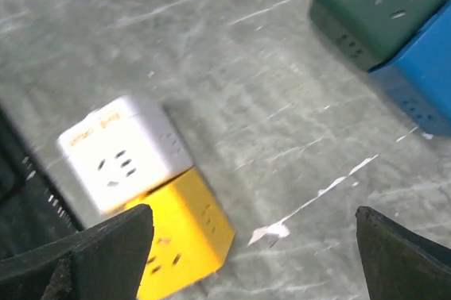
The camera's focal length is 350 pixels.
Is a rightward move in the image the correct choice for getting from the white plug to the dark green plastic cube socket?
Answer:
yes
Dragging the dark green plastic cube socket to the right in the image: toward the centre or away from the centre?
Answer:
away from the centre
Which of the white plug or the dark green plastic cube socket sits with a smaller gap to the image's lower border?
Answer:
the white plug
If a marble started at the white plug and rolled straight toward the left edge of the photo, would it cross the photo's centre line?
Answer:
no
